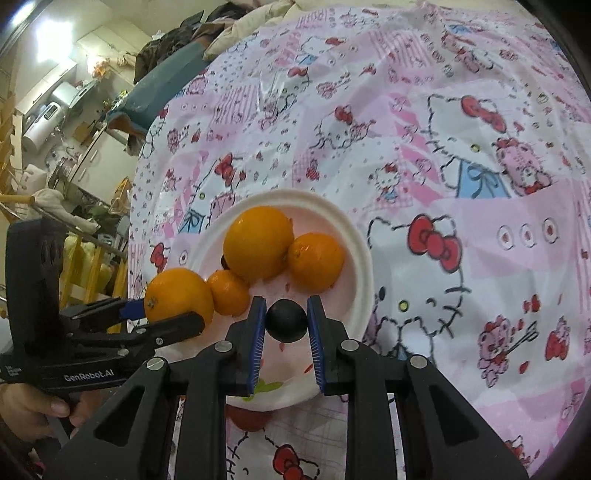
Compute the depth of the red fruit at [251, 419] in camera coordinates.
14.1 cm
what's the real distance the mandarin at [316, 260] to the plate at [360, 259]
3.1 cm
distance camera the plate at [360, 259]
15.3 cm
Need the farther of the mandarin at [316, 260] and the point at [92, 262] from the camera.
the point at [92, 262]
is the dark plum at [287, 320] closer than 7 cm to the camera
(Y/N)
N
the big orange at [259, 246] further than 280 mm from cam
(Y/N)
N
